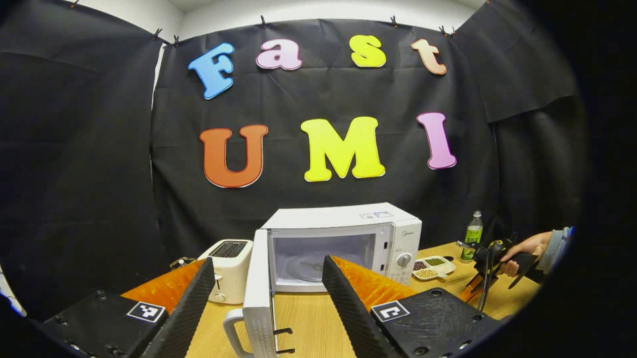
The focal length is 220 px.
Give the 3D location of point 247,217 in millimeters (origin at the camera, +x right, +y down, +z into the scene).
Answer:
(-302, 194, 879)

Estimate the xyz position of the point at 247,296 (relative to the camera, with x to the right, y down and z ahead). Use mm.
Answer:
(-73, 158, 204)

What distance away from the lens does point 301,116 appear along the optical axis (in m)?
0.92

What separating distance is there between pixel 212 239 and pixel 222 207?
0.18 metres

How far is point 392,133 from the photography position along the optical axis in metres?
0.92

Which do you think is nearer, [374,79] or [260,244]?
[260,244]

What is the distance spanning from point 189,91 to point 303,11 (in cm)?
90.7

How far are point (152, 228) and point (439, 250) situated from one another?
1.25 metres

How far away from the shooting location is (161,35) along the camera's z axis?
0.76 metres

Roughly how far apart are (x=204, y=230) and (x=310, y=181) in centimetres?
54.3

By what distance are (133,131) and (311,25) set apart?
1140 mm

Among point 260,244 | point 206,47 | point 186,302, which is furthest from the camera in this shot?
point 206,47

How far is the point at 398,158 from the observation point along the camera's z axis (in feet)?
3.00

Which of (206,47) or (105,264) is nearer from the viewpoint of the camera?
(105,264)

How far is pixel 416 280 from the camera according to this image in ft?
1.87

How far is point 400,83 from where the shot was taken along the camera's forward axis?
3.018ft

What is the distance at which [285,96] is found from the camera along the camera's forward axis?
0.92 meters

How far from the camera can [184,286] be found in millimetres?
86

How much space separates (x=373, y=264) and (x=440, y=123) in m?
0.83

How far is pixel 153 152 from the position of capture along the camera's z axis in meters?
0.76

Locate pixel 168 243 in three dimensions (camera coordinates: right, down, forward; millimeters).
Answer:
(-688, 369, 792)

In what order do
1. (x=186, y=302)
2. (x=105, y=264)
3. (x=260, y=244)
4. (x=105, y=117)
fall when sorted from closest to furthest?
1. (x=186, y=302)
2. (x=260, y=244)
3. (x=105, y=264)
4. (x=105, y=117)

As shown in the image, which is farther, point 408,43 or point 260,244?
point 408,43
